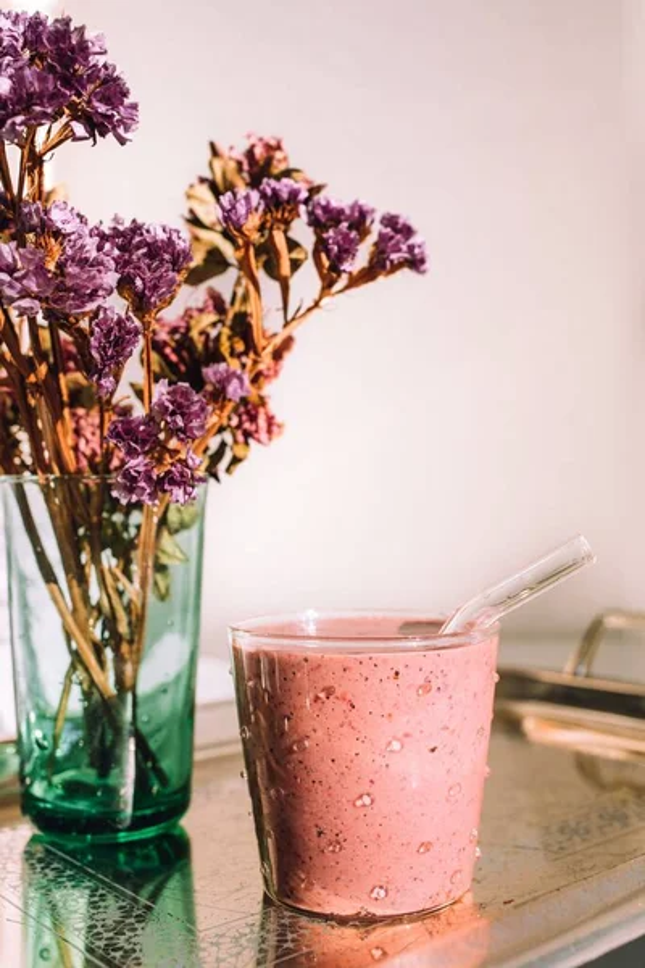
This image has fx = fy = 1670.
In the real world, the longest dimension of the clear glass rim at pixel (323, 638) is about 9 cm.
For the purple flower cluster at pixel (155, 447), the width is 3 cm.
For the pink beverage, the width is 8 cm.
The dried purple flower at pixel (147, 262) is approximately 3 cm in width.
